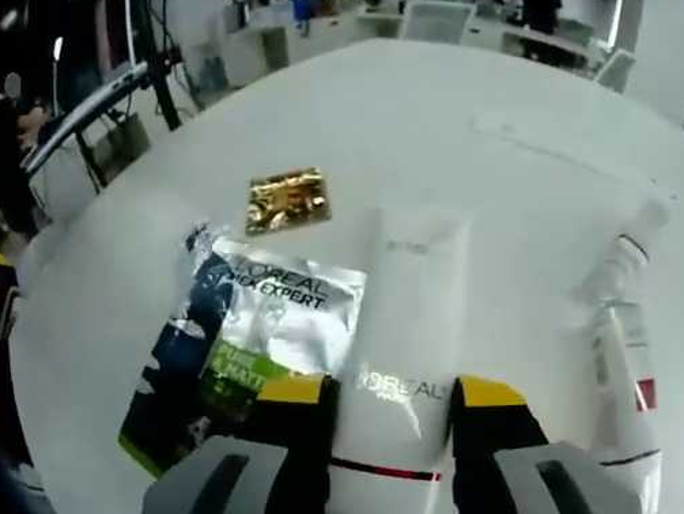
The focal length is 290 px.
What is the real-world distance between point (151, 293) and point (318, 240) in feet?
0.44

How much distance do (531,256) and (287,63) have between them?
3.44 m

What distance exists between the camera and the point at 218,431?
11.3 cm

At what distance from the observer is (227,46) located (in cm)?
250.4

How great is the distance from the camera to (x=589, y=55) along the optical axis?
1.12 metres

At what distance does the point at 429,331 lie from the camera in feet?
0.40

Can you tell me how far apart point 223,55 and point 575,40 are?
13.373 feet

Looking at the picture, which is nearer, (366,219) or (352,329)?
(352,329)

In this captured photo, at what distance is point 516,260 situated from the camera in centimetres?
15.3

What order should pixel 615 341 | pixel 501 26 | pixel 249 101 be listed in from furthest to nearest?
pixel 501 26 → pixel 249 101 → pixel 615 341

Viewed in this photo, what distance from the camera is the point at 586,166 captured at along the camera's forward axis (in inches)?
8.03

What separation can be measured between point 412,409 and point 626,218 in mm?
242

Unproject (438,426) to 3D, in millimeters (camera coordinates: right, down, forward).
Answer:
(35, 67, 94)

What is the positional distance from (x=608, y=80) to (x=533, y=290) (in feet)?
5.87

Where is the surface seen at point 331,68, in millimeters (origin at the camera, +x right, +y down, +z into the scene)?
(-37, -374, 487)

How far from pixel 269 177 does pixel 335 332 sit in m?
0.16

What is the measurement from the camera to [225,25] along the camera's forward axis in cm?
243.4

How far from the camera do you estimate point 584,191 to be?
182mm

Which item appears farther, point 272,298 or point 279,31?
point 279,31

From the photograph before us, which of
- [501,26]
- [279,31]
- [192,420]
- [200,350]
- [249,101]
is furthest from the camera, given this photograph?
[279,31]

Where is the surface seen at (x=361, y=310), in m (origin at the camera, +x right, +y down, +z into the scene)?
(0.009, 0.026, 0.138)

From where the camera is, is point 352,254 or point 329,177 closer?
point 352,254

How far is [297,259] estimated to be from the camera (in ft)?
0.58
